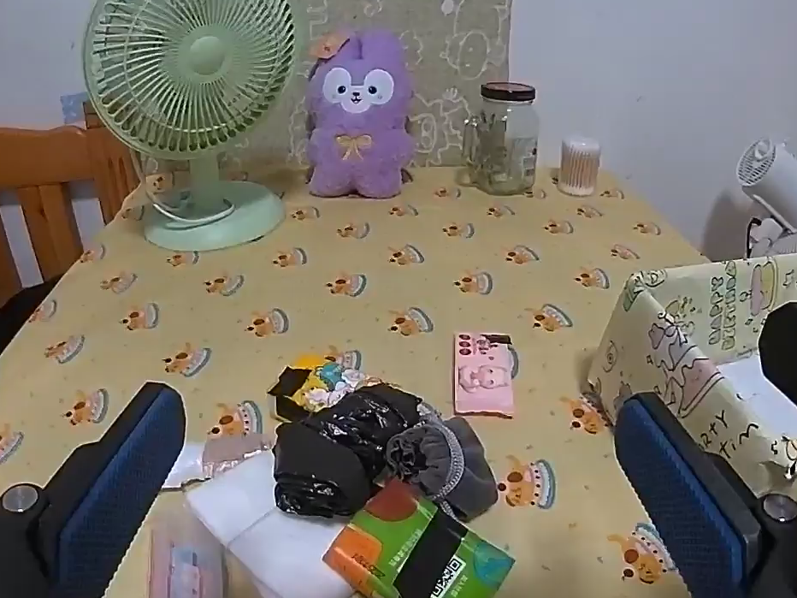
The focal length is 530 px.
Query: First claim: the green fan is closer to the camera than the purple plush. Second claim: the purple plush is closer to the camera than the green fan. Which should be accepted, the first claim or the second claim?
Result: the first claim
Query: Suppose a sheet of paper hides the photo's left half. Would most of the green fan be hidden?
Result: yes
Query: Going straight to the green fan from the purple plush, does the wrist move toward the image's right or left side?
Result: left
